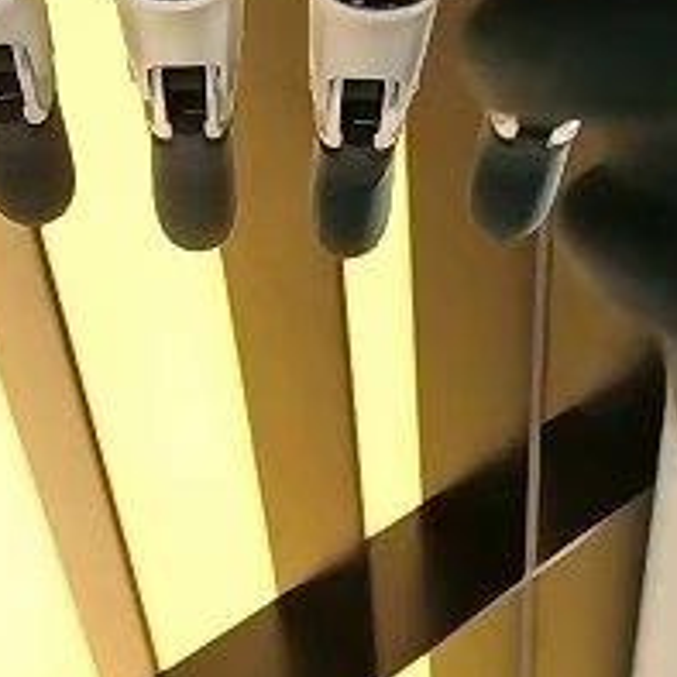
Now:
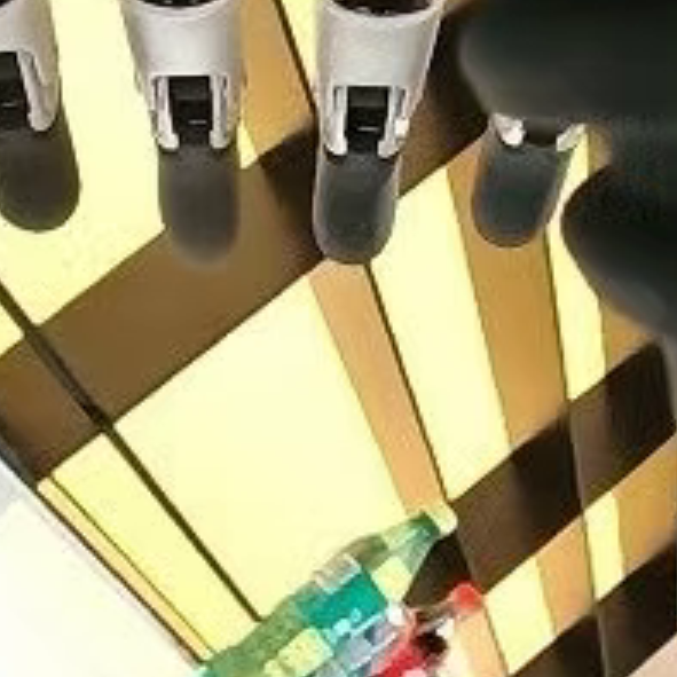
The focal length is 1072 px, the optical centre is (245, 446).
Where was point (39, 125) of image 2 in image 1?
on the gripper
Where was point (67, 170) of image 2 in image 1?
on the gripper
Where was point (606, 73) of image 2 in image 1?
on the gripper
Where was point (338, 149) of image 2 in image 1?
on the gripper
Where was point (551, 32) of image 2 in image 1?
on the gripper
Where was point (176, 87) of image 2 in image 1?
on the gripper
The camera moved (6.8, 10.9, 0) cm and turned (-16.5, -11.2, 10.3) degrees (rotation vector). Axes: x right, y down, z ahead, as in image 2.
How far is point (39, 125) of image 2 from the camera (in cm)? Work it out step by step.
Match in image 1: it moves with the camera, so can't triangulate
Estimated depth ≈ 15.0 cm
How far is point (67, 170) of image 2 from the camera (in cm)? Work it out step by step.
Match in image 1: it moves with the camera, so can't triangulate
Estimated depth ≈ 16.2 cm
